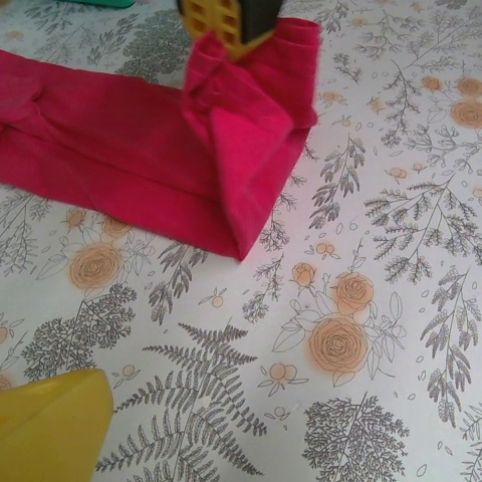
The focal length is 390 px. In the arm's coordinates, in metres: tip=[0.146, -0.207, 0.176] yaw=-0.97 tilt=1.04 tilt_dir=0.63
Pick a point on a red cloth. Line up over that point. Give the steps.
Red cloth: at (189, 166)
Going straight down, the gripper lands at: (317, 451)
Error right in the picture ≈ -0.101 m
Error up in the picture ≈ 0.216 m
Picture right, in the arm's axes = (cos(yaw), sin(yaw)) = (cos(-0.97), sin(-0.97)) = (0.565, -0.825)
Picture up, in the arm's axes = (-sin(yaw), cos(yaw)) = (0.825, 0.565)
Move = error right * picture right + error up * picture up = -0.101 * (0.565, -0.825) + 0.216 * (0.825, 0.565) = (0.121, 0.205) m
New position = tip + move = (0.146, -0.207) + (0.121, 0.205) = (0.267, -0.002) m
Distance to move = sqrt(0.121^2 + 0.205^2) = 0.238 m
Already lined up (within 0.02 m)? 0.238 >= 0.02, so no
